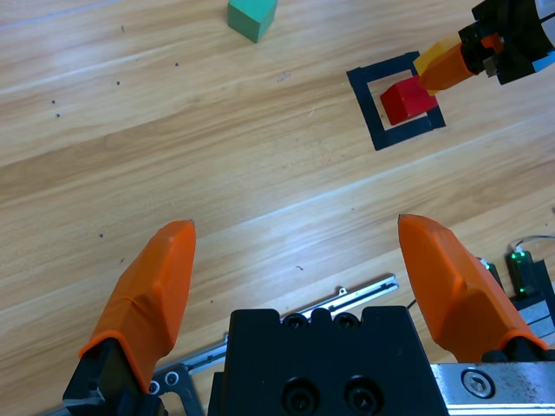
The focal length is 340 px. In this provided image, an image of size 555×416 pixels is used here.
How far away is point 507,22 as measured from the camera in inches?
9.87

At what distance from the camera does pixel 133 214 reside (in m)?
0.365

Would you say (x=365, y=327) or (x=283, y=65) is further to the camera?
(x=283, y=65)

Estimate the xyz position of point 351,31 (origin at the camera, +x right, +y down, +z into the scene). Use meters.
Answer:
(0.092, -0.221, 0.417)

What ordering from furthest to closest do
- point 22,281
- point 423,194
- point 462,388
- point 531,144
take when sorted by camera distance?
point 531,144, point 423,194, point 22,281, point 462,388

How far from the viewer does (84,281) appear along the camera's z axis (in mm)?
353

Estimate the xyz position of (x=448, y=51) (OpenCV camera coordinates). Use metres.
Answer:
(0.152, -0.141, 0.299)

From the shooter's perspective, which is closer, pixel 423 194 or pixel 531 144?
pixel 423 194

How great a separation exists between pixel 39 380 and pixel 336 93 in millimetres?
446

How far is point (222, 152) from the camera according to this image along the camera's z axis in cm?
38.4

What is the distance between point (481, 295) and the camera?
9.0cm

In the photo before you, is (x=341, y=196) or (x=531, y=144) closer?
(x=341, y=196)

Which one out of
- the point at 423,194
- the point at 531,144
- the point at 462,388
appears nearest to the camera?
the point at 462,388

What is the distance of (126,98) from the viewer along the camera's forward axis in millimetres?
373

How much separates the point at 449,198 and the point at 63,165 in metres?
0.446

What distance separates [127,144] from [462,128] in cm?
40.5

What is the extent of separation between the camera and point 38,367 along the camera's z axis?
1.118 feet

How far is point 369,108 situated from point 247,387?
402 mm

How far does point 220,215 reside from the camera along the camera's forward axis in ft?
1.243

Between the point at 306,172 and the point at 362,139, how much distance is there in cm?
8.0

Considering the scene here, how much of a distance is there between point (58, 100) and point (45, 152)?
2.32 inches

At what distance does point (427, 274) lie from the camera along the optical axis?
114 mm

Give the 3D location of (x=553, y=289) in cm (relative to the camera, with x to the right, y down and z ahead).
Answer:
(35.6, 10.2, 43.4)
